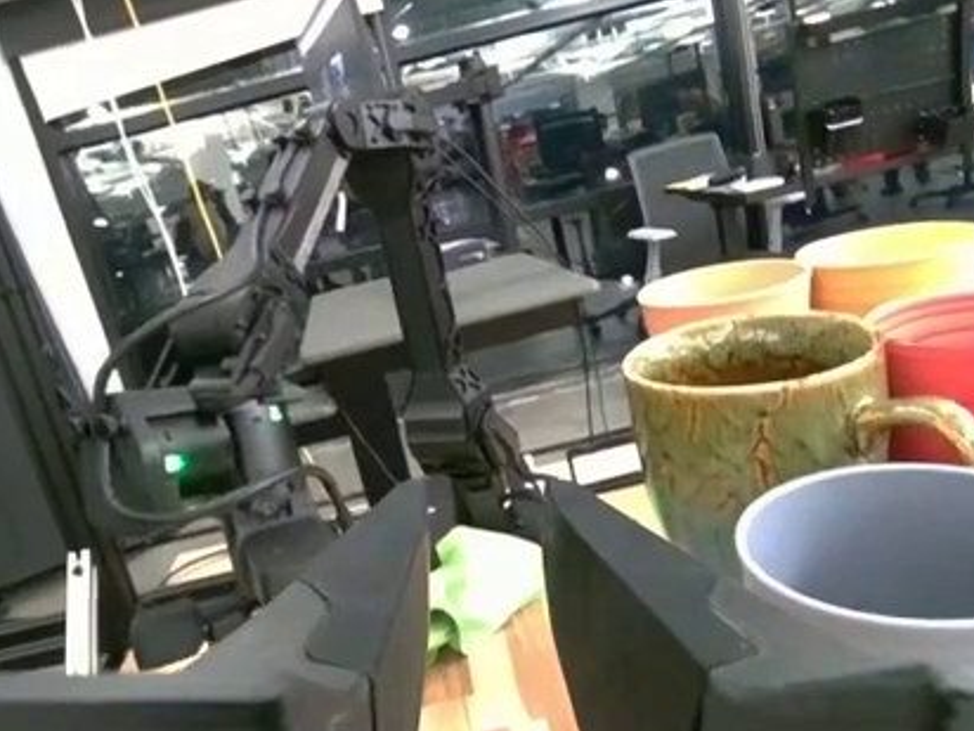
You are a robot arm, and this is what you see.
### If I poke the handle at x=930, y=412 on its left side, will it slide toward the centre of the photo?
no

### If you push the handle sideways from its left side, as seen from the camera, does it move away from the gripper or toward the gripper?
away from the gripper

